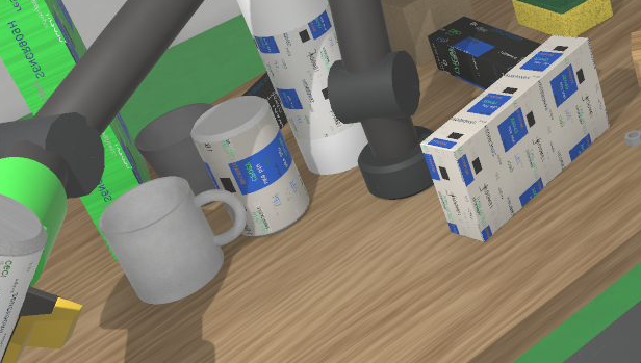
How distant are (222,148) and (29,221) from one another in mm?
420

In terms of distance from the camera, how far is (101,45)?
709 mm

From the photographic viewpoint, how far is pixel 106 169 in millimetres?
949

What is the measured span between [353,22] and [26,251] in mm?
459

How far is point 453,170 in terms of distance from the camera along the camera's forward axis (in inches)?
30.60

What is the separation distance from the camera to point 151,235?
0.859m

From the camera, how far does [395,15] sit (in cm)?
110.1

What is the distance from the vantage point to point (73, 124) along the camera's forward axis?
679 mm

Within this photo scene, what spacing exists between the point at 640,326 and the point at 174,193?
0.644 m

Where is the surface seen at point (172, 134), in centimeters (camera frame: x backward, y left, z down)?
(-105.1, 15.1, -4.8)

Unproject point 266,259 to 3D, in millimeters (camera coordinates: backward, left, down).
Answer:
(-896, 47, 68)

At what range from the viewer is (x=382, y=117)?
0.872 meters

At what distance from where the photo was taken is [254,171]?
0.893 meters

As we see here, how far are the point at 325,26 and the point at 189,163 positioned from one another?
0.620 ft

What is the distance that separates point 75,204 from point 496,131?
53.4 cm

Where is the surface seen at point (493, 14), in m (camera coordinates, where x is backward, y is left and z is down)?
(-1.167, -0.197, -0.190)

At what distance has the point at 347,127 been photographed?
0.962 meters

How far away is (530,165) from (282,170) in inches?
8.64
